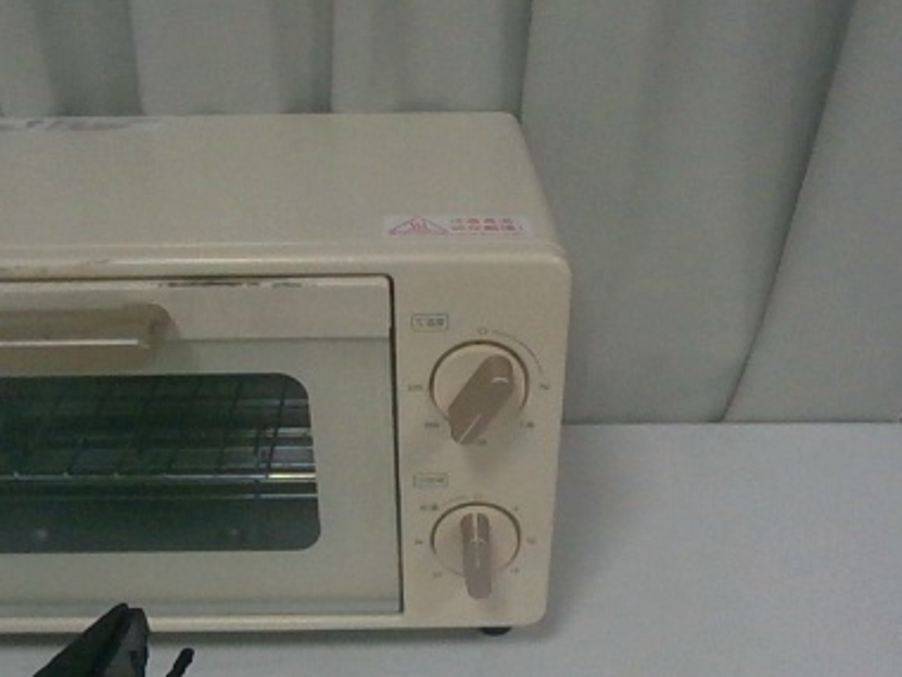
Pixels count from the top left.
How far does the arm still need to advance before the fingertips are even with the sticker at x=437, y=222? Give it in millimeters.
Roughly 266 millimetres.

